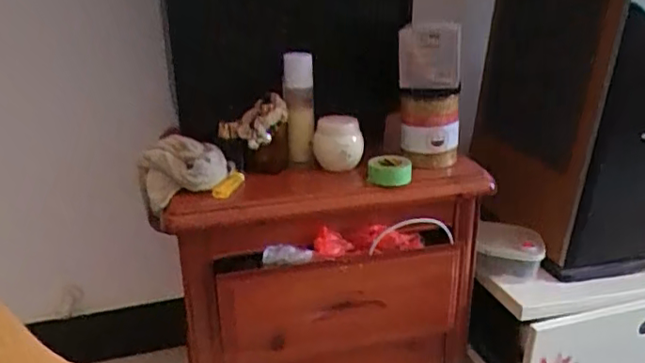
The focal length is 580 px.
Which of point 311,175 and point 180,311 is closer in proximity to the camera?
point 311,175

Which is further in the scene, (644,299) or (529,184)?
(529,184)

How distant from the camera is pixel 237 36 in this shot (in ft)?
2.713

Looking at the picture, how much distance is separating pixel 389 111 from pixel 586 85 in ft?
0.879

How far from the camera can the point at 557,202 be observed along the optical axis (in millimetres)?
1072

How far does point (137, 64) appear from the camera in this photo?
97.2 cm

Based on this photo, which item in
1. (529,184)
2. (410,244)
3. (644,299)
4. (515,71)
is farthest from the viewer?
(529,184)

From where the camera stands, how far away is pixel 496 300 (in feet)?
2.970

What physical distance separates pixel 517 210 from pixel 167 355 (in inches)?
30.15

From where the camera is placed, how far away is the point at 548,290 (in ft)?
3.036

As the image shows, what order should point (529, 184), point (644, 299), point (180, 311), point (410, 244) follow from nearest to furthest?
point (410, 244) < point (644, 299) < point (529, 184) < point (180, 311)

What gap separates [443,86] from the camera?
0.839 m

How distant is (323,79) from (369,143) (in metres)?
0.166

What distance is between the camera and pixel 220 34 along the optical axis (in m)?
0.850

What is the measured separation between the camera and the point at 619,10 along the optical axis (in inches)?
26.24

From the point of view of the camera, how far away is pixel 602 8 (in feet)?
2.048

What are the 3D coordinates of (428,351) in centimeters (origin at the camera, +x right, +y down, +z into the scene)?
(16.8, 27.0, 92.0)

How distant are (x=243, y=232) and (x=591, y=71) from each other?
0.505 metres

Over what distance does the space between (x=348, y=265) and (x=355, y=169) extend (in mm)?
145

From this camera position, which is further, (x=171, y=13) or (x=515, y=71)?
(x=171, y=13)

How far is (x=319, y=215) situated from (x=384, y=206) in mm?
89

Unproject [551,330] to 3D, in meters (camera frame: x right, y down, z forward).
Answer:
(0.345, 0.225, 0.872)

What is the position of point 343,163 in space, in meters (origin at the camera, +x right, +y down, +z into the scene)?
(0.031, -0.027, 0.843)
